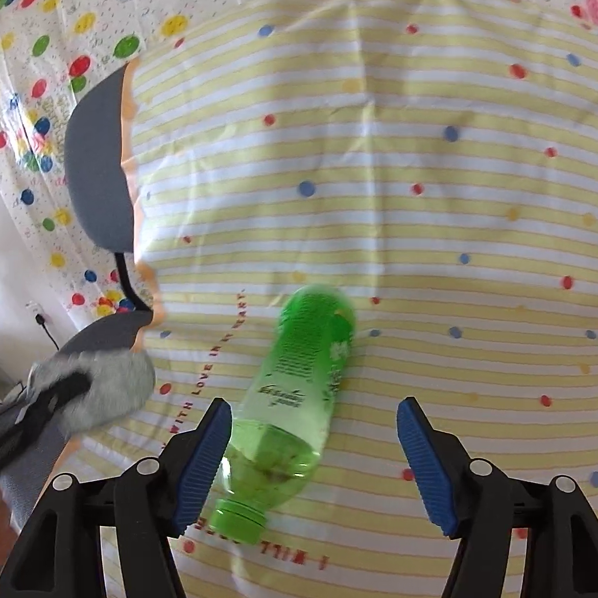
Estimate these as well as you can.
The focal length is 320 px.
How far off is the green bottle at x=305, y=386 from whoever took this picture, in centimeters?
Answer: Close to 19.9 cm.
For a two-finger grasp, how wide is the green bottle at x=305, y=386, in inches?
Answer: I'd put it at 2.3 in.
